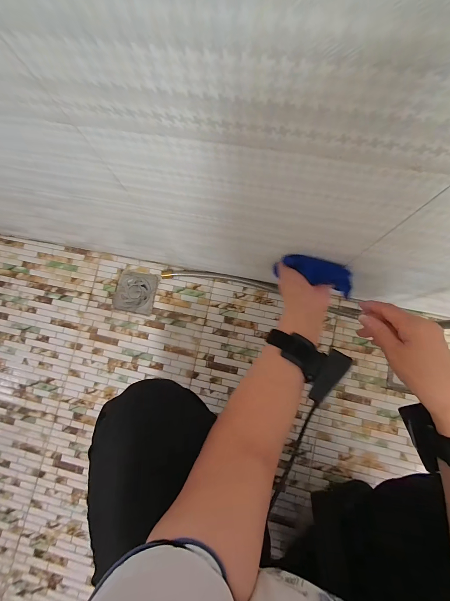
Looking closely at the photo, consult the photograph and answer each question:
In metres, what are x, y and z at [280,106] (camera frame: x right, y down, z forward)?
(0.034, -0.117, 0.163)

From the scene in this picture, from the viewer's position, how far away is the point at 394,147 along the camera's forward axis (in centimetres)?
17.9

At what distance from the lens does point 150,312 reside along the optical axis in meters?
0.662

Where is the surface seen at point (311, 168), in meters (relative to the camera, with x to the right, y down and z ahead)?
(0.069, -0.105, 0.215)

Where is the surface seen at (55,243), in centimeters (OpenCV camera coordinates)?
(-44.7, -14.9, 70.9)

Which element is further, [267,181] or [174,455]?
[174,455]

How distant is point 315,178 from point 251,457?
27.4 cm

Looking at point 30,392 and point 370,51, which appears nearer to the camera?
point 370,51

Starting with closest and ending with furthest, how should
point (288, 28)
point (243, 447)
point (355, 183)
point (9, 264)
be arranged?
1. point (288, 28)
2. point (355, 183)
3. point (243, 447)
4. point (9, 264)

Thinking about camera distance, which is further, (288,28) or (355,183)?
(355,183)

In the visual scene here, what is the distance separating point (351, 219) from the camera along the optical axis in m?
0.277

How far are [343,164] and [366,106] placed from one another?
0.050 m

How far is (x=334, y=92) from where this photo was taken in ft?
0.490

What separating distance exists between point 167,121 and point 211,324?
0.485 m

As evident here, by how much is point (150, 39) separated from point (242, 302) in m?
0.530

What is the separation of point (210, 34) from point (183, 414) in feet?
1.144

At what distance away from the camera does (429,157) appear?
18.2 cm

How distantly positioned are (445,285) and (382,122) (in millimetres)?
346

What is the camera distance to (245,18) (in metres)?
0.123

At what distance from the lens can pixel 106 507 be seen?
0.309 meters

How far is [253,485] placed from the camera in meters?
0.262

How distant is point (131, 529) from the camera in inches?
11.56

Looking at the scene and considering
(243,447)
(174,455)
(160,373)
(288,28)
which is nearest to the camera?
(288,28)
